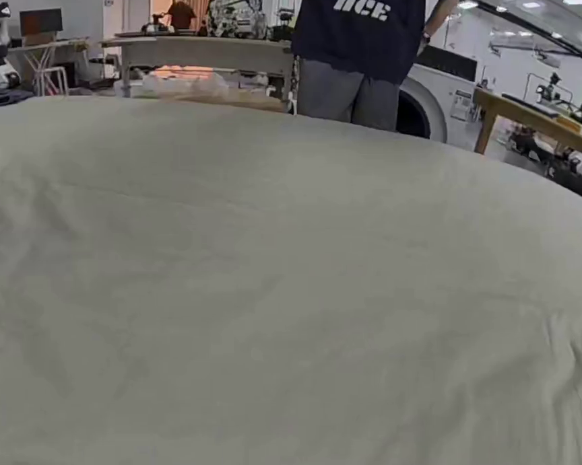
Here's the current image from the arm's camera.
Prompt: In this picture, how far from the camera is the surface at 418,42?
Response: 120.8 centimeters.

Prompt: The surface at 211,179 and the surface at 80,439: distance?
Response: 33.2 centimeters.

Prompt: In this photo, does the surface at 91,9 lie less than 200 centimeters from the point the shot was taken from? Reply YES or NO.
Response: NO.

